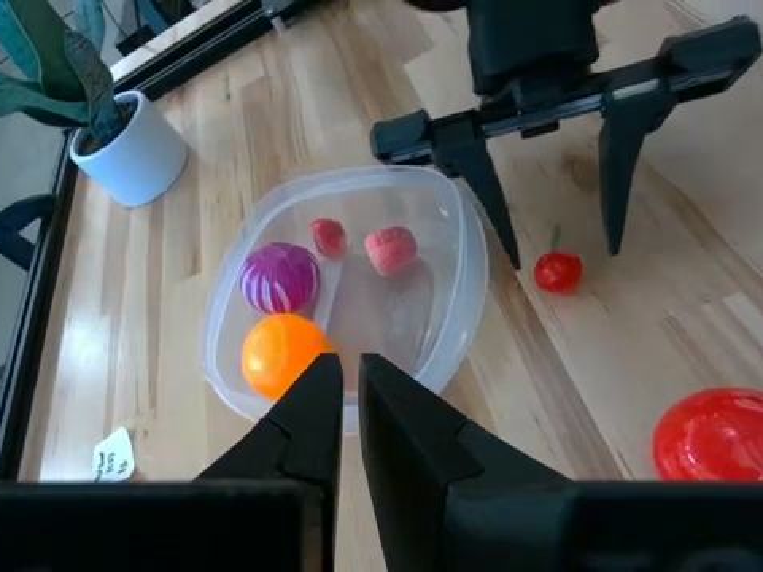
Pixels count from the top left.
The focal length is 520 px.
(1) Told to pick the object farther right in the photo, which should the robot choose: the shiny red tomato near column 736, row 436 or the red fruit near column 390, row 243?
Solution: the shiny red tomato
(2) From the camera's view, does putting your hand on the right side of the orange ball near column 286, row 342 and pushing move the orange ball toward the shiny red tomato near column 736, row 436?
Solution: no
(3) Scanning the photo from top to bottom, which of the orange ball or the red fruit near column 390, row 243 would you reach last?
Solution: the orange ball
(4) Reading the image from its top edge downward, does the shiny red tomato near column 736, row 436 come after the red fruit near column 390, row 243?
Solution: yes
